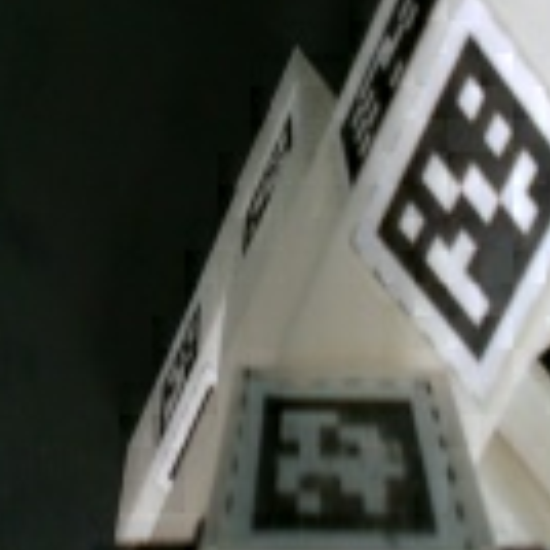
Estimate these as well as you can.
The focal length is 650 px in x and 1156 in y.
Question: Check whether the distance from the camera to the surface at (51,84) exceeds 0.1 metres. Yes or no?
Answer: yes

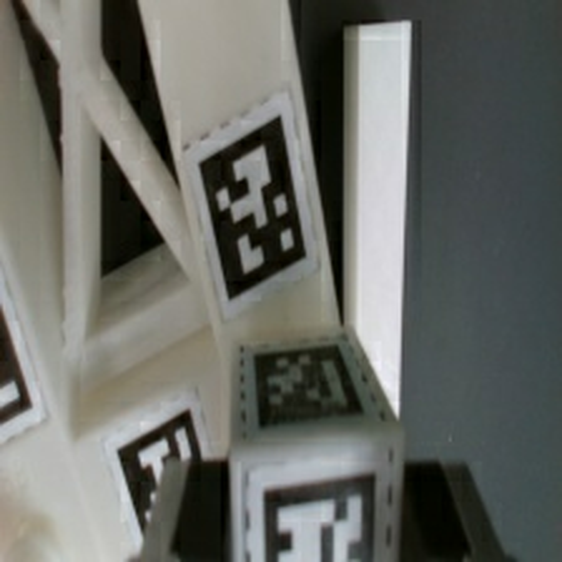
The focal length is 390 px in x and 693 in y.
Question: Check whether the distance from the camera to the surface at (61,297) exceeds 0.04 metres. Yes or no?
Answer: yes

